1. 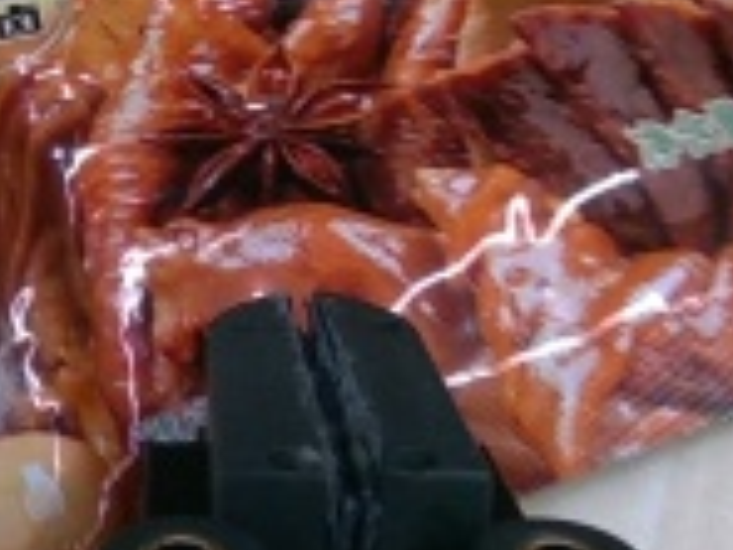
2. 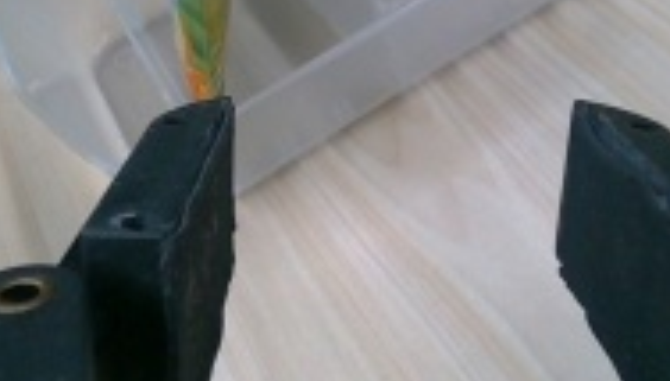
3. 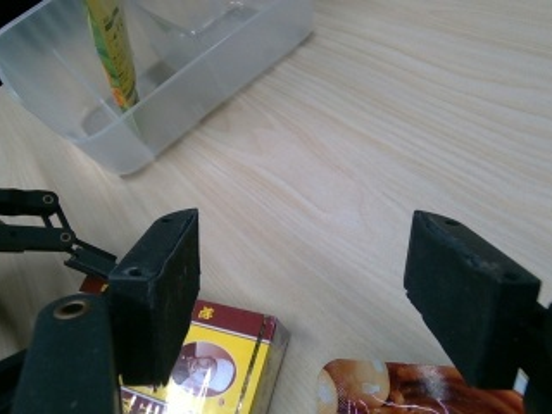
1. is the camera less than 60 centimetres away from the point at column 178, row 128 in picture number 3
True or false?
true
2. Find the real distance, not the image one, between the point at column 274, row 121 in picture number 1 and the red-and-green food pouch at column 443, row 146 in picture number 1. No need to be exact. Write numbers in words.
two centimetres
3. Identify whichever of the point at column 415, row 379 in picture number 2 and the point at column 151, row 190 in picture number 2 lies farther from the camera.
the point at column 415, row 379 in picture number 2
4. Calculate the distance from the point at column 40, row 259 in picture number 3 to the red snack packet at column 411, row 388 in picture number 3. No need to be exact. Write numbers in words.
twenty-six centimetres
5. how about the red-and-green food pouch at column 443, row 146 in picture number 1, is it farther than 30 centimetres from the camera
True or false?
false
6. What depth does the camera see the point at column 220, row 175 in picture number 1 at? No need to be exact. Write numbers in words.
fourteen centimetres
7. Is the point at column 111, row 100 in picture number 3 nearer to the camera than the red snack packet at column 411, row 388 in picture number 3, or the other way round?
the red snack packet at column 411, row 388 in picture number 3
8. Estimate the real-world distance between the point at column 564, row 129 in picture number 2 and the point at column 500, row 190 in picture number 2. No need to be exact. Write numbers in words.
three centimetres
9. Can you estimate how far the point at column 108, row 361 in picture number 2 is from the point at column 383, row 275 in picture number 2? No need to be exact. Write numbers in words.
twenty centimetres
